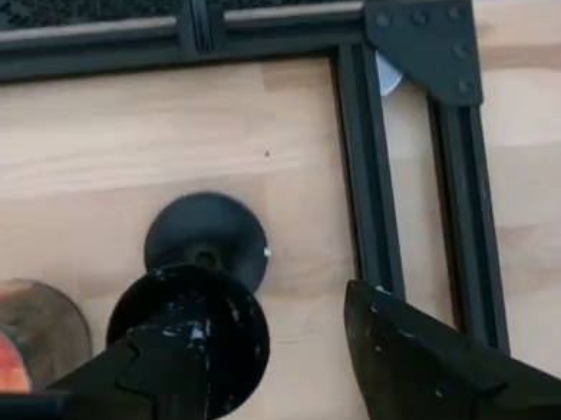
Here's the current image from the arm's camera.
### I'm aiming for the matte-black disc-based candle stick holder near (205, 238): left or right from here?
Left

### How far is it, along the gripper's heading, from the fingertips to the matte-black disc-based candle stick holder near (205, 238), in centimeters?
14.0 cm

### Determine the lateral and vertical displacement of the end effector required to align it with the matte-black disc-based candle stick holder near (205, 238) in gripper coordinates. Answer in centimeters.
Left by 2.5 cm, then down by 4.4 cm

